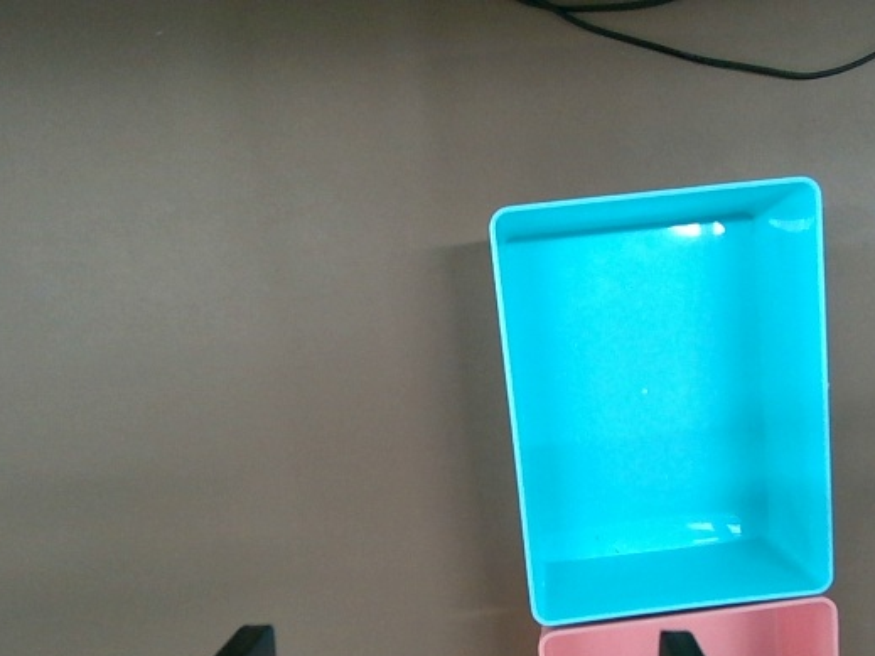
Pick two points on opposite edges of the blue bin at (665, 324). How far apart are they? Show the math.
Actual size ≈ 25.7 cm
Opposite edges: (512, 418), (827, 384)
Apparent size = √((827 - 512)² + (418 - 384)²) = 317 px
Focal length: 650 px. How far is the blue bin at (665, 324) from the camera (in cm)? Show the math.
Distance = focal length × actual size / apparent size = 650 × 25.7 / 317 = 52.7 cm
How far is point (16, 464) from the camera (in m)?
0.576
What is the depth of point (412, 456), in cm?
58.7
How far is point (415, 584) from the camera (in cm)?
60.4
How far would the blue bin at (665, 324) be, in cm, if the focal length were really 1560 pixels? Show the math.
Distance = focal length × actual size / apparent size = 1560 × 25.7 / 317 = 126.5 cm
